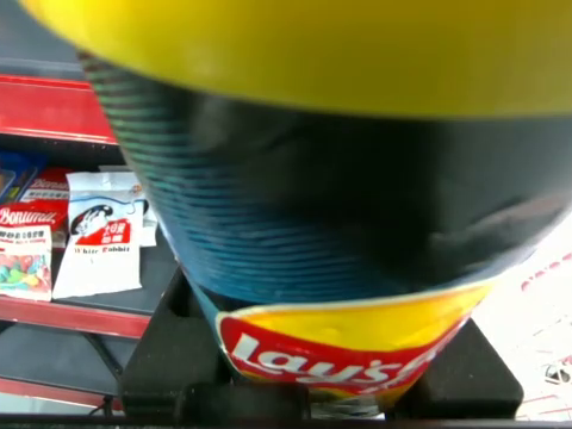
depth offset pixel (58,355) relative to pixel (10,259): 32.7 cm.
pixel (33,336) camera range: 95.4 cm.
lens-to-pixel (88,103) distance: 25.5 cm.
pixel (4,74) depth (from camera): 25.4 cm.
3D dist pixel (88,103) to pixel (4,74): 6.3 cm.
